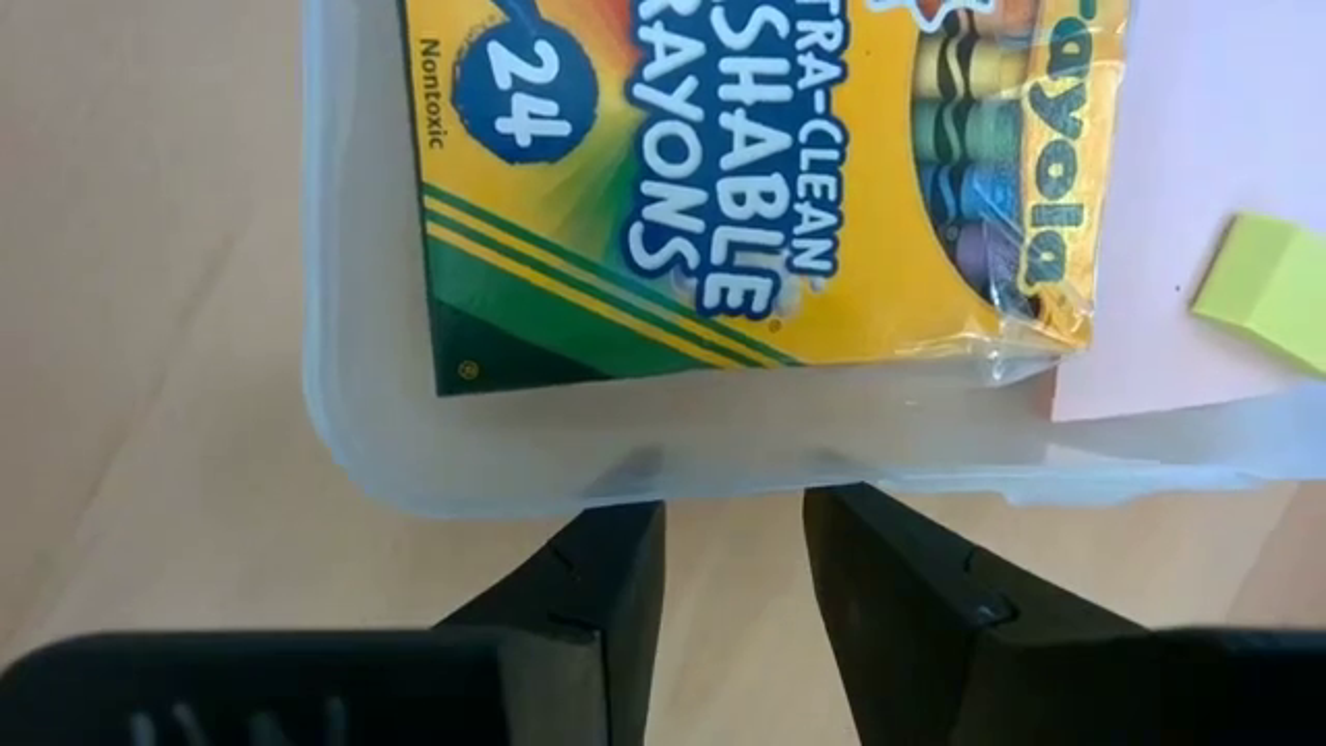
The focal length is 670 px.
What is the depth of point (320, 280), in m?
0.102
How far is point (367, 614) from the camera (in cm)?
11.4
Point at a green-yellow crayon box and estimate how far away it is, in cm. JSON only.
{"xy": [748, 183], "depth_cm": 7.7}
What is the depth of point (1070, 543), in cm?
15.2
